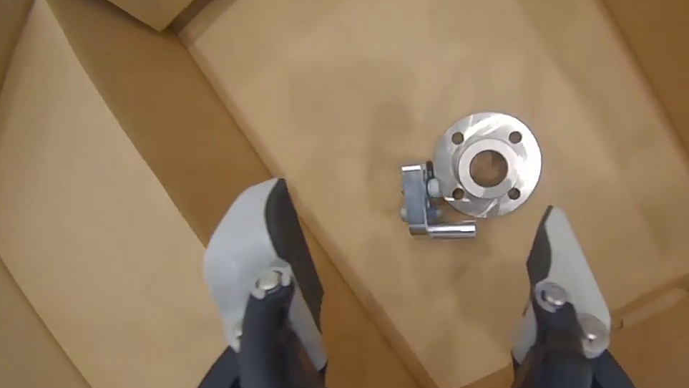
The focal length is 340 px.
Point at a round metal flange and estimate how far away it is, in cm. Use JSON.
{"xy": [499, 134], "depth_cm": 17.2}
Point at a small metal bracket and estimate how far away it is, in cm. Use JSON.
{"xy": [420, 212], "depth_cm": 18.1}
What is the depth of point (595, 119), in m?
0.167
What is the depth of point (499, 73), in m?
0.169
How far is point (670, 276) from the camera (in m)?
0.180
